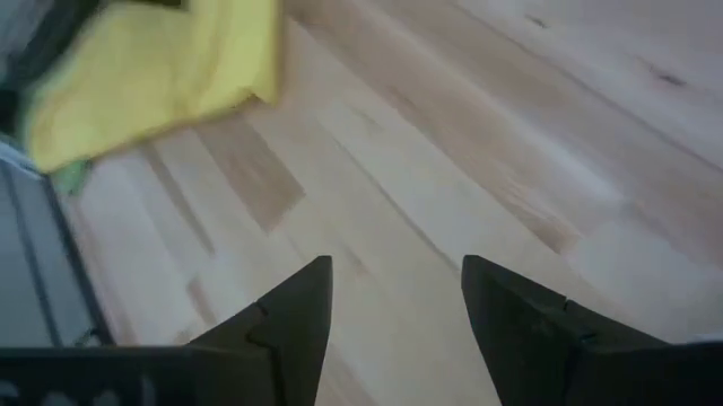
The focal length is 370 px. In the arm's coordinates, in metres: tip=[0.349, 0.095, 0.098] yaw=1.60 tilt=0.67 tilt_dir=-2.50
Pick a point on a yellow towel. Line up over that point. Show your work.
Yellow towel: at (164, 65)
Spot straight below the gripper: (463, 268)
Offset right in the picture ≈ -0.268 m
Offset up in the picture ≈ 0.189 m
Picture right, in the arm's axes = (cos(yaw), sin(yaw)) = (cos(1.60), sin(1.60)) = (-0.029, 1.000)
Picture up, in the arm's axes = (-sin(yaw), cos(yaw)) = (-1.000, -0.029)
Move = offset right × picture right + offset up × picture up = -0.268 × (-0.029, 1.000) + 0.189 × (-1.000, -0.029) = (-0.181, -0.273) m
Goal = tip + move = (0.349, 0.095) + (-0.181, -0.273) = (0.168, -0.178) m
Distance to move = √((-0.181)² + (-0.273)²) = 0.328 m
Already lined up (within 0.02 m)? 0.328 ≥ 0.02, so no
